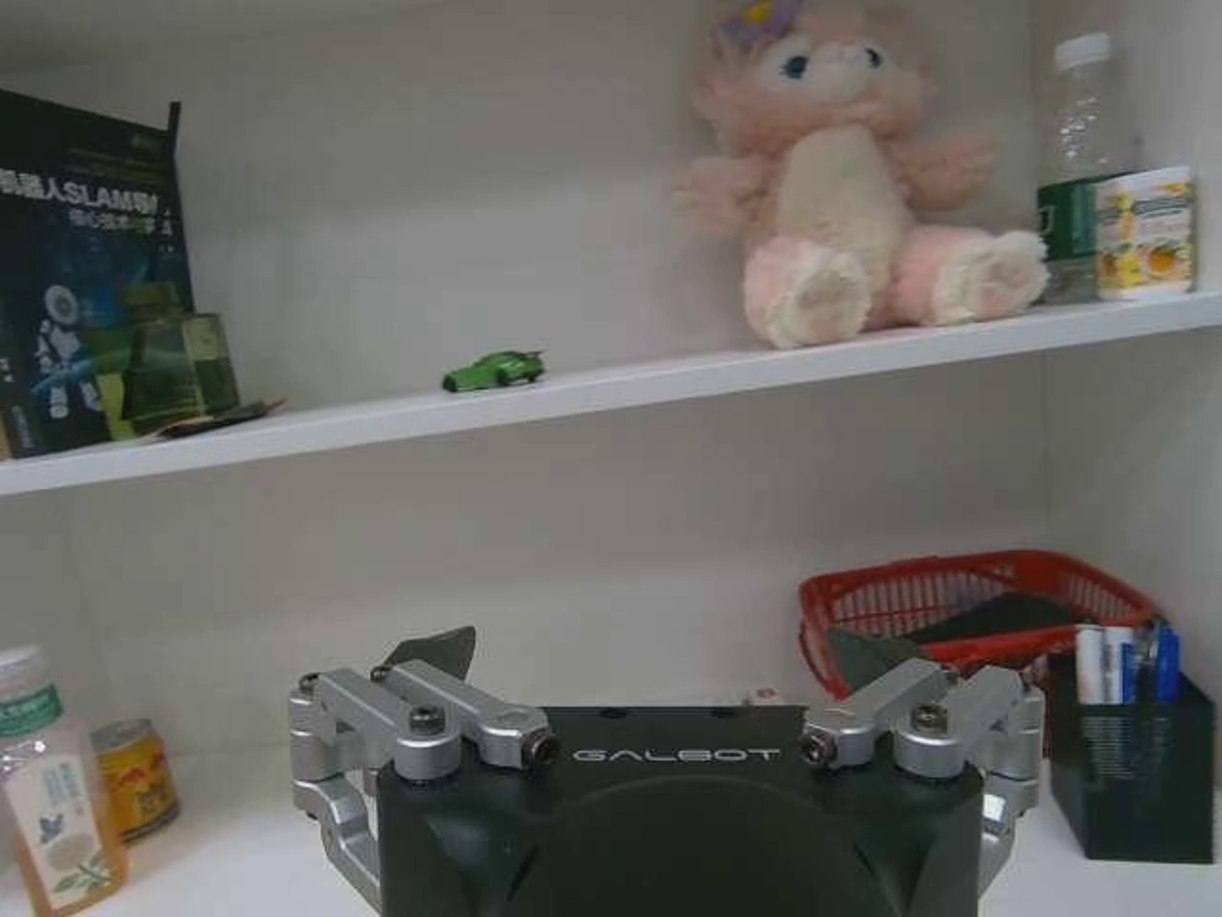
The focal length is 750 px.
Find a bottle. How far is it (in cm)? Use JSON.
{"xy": [69, 851], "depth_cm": 56.6}
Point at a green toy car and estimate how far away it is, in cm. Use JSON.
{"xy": [510, 367], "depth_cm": 53.3}
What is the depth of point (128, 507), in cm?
74.1
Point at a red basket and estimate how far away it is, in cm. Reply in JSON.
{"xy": [892, 600], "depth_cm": 72.4}
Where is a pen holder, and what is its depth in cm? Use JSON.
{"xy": [1131, 763], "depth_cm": 46.6}
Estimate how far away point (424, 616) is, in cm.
75.3
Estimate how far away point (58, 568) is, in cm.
73.3
